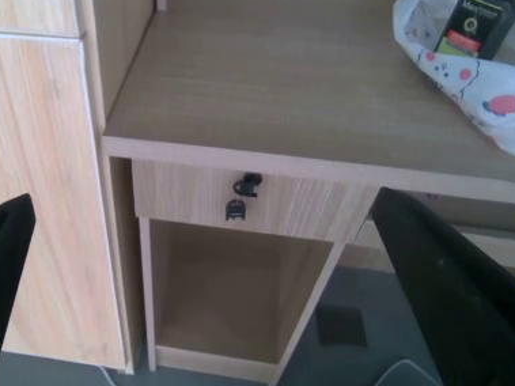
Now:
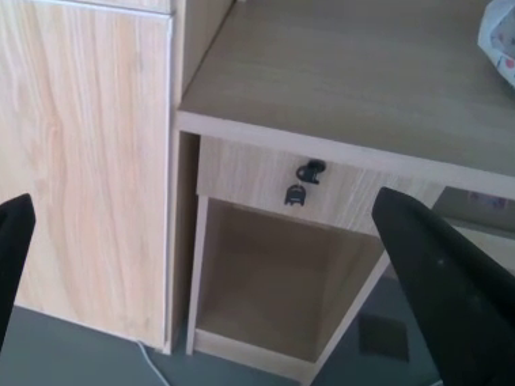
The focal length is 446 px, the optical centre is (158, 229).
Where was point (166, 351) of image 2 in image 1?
[129, 371]
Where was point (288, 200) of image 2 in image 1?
[229, 215]
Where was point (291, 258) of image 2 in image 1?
[244, 260]
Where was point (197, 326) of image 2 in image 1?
[157, 343]
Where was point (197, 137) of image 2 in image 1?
[128, 161]
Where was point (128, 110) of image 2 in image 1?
[50, 140]
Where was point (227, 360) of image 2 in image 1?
[192, 372]
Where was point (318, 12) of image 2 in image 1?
[240, 17]
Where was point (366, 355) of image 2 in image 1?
[325, 347]
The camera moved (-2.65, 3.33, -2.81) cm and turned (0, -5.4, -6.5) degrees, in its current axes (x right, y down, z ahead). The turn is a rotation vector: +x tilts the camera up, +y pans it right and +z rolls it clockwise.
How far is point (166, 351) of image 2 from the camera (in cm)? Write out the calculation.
Same point in image 1: (129, 371)
Lens distortion: small
Corrected for the turn = (129, 371) rotated by (0, 5.4, 6.5) degrees = (155, 369)
Disparity in y = 369 − 351 = 18 px
Pixels from centre = 369 − 229 = 140 px
Depth = (focal length × move down − pixels from centre × move ahead) ÷ disparity = (446 × 3.33 − 140 × (-2.81)) ÷ 18 = (1485.18 − (-393.4)) ÷ 18 = 1878.58 ÷ 18 = 104.4 cm
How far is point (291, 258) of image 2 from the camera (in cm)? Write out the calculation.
Same point in image 1: (244, 260)
Lens distortion: small
Corrected for the turn = (244, 260) rotated by (0, 5.4, 6.5) degrees = (284, 273)
Disparity in y = 273 − 258 = 15 px
Pixels from centre = 273 − 229 = 44 px
Depth = (focal length × move down − pixels from centre × move ahead) ÷ disparity = (446 × 3.33 − 44 × (-2.81)) ÷ 15 = (1485.18 − (-123.64)) ÷ 15 = 1608.82 ÷ 15 = 107.3 cm
